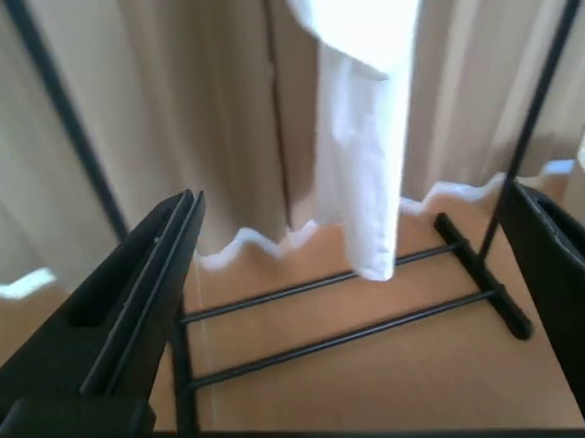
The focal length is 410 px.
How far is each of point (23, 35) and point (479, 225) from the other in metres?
1.14

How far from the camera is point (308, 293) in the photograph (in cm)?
105.2

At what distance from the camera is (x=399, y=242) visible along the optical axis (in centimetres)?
116.3

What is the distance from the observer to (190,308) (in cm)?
105.1

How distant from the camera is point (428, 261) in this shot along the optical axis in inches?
43.20

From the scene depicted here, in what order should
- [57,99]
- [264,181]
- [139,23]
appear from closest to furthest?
[57,99] → [139,23] → [264,181]

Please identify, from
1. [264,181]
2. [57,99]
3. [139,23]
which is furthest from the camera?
[264,181]

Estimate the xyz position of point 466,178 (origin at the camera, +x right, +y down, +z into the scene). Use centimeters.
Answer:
(55.2, -12.8, 125.5)

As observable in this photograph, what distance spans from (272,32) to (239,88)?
0.14 meters

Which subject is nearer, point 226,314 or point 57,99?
point 57,99

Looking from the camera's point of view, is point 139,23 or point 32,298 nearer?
point 139,23

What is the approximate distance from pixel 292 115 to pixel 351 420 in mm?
657

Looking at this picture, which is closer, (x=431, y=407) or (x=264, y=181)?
(x=431, y=407)

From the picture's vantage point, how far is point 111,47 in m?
0.77

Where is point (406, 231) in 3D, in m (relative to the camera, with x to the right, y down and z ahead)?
(0.339, 0.037, 1.192)

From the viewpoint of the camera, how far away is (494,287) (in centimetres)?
97.7

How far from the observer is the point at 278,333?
0.98 metres

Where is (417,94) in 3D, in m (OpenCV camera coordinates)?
(0.317, -0.316, 1.012)

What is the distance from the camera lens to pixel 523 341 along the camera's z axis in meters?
0.90

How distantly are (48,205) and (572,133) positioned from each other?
147.6 centimetres

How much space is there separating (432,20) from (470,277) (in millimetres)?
636

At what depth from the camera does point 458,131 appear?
115.7 centimetres

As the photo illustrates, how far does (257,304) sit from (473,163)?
0.77 metres
